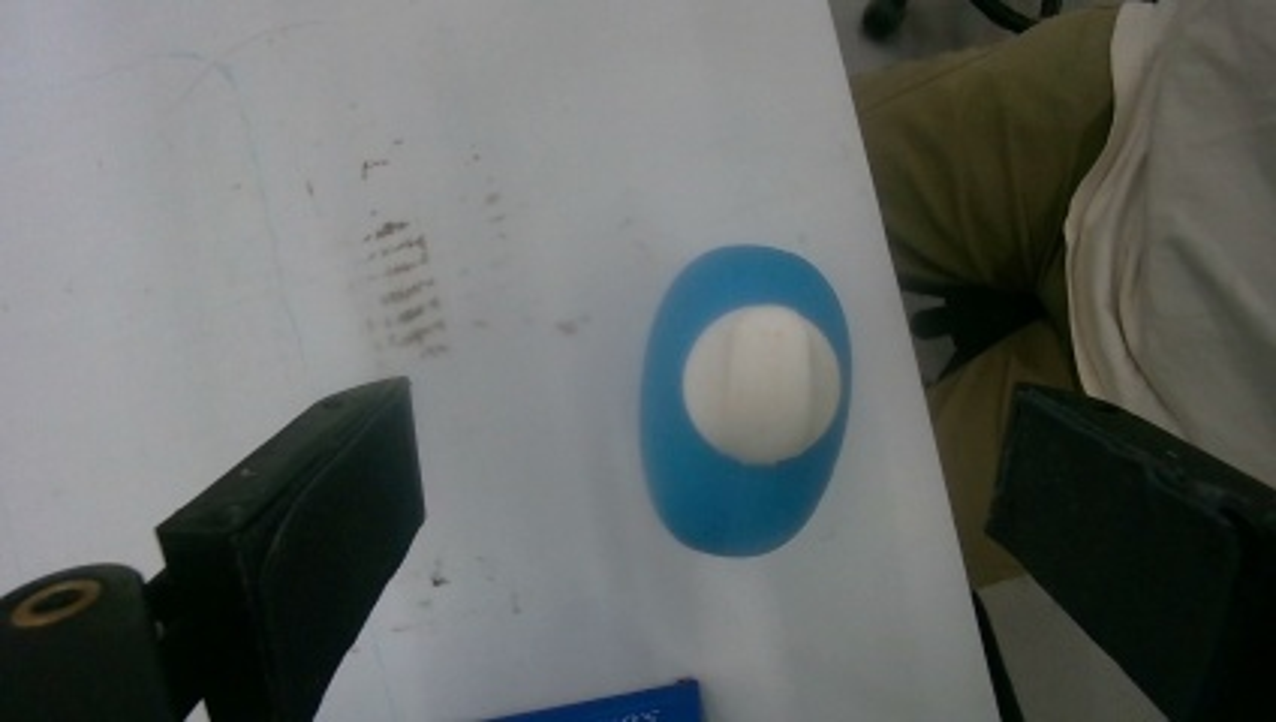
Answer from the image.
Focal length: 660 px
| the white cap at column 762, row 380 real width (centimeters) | 3.2 |
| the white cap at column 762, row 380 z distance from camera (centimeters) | 12.9 |
